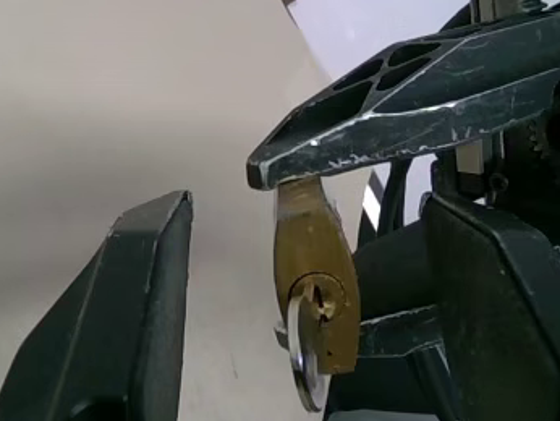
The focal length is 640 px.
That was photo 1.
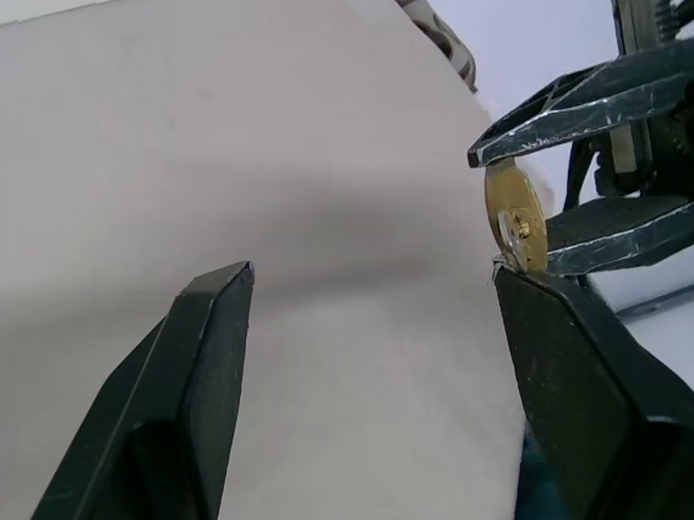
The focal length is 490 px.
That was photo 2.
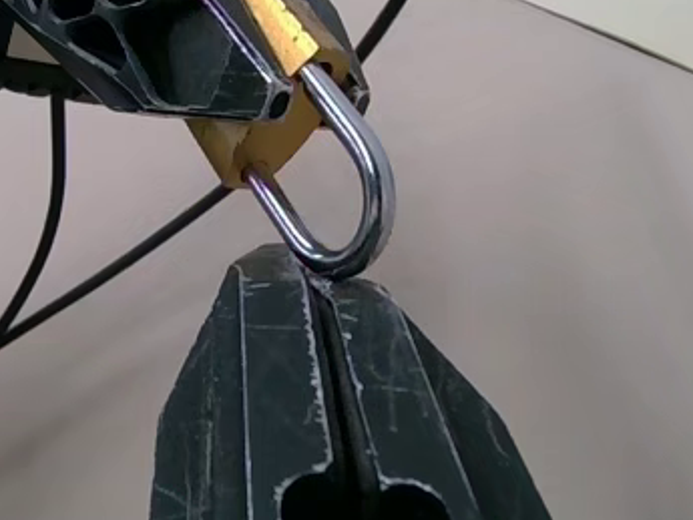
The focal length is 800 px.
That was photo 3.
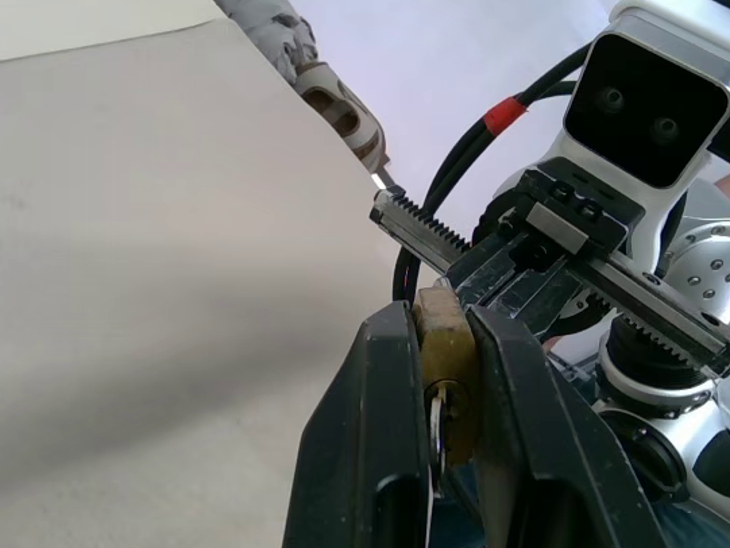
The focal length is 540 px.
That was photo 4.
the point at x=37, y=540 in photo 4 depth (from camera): 18.2 cm
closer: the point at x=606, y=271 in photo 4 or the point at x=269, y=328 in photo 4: the point at x=606, y=271 in photo 4
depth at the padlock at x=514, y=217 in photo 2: 10.1 cm
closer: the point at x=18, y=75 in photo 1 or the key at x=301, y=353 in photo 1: the key at x=301, y=353 in photo 1
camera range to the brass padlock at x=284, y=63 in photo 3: 9.0 cm
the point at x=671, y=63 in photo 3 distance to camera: 32.5 cm
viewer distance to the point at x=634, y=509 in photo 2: 6.6 cm
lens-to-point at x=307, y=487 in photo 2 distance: 20.9 cm
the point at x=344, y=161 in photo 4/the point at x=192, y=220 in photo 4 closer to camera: the point at x=192, y=220 in photo 4
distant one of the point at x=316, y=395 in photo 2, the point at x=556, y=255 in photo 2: the point at x=316, y=395 in photo 2
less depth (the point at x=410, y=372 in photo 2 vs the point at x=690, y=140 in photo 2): the point at x=690, y=140 in photo 2
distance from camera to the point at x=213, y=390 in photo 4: 27.2 cm
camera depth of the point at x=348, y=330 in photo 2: 27.0 cm
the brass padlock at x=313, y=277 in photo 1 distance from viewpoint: 9.6 cm
